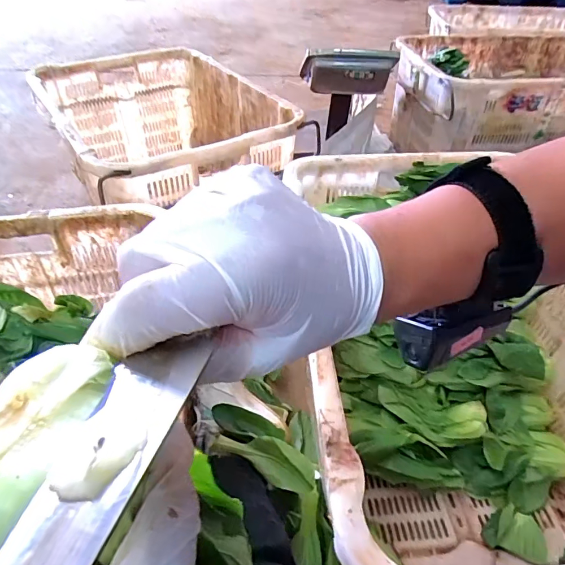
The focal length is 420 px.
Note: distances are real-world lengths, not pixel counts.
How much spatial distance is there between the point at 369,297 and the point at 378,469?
555 millimetres

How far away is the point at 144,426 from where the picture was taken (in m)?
0.103

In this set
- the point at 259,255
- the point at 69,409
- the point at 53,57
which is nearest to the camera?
the point at 69,409

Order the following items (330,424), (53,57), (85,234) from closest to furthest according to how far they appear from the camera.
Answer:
(330,424)
(85,234)
(53,57)

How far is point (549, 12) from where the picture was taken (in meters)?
1.782

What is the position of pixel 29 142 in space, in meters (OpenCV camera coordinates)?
(-0.962, -0.534, 1.596)

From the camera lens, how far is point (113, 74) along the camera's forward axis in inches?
46.80

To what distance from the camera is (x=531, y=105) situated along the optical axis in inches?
45.61

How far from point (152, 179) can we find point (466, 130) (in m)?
0.883

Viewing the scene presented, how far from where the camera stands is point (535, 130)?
1.191 meters

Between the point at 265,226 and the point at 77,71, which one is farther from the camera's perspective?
the point at 77,71

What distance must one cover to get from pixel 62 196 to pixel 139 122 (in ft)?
1.070

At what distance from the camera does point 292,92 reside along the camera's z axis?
77.01 inches

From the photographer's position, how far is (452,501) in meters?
0.668

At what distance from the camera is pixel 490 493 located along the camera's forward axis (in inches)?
25.68

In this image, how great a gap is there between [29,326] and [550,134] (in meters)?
1.366

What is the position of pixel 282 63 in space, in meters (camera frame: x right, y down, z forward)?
(0.001, -1.106, 2.118)

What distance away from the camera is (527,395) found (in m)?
0.728

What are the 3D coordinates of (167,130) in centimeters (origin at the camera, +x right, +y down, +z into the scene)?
(-37.8, -50.0, 137.8)

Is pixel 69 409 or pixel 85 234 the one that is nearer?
pixel 69 409

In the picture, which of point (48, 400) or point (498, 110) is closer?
point (48, 400)

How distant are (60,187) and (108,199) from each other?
62.0 cm

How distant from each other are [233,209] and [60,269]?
1.986 ft
